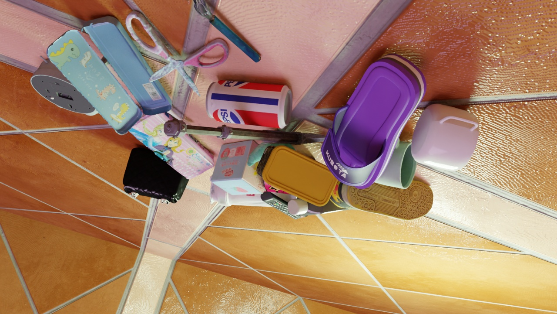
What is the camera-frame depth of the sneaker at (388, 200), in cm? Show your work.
Edge pixels: (332, 196), (432, 192)
Physical size parallel to the image plane ~ 21.4 cm
Apparent size = sqrt((432 - 332)**2 + (196 - 192)**2) = 100 px
Focal length ~ 400 px
Distance = focal length * physical size / apparent size = 400 * 21.4 / 100 = 85.6 cm
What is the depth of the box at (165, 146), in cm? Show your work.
Edge pixels: (141, 117), (202, 173)
Physical size parallel to the image plane ~ 18.4 cm
Apparent size = sqrt((202 - 141)**2 + (173 - 117)**2) = 83 px
Distance = focal length * physical size / apparent size = 400 * 18.4 / 83 = 88.7 cm
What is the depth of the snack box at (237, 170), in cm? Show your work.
Edge pixels: (238, 141), (238, 194)
Physical size parallel to the image plane ~ 11.7 cm
Apparent size = 194 - 141 = 53 px
Distance = focal length * physical size / apparent size = 400 * 11.7 / 53 = 88.3 cm
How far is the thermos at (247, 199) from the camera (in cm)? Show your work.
Edge pixels: (210, 185), (295, 198)
Physical size parallel to the image plane ~ 21.5 cm
Apparent size = sqrt((295 - 210)**2 + (198 - 185)**2) = 86 px
Distance = focal length * physical size / apparent size = 400 * 21.5 / 86 = 100.0 cm
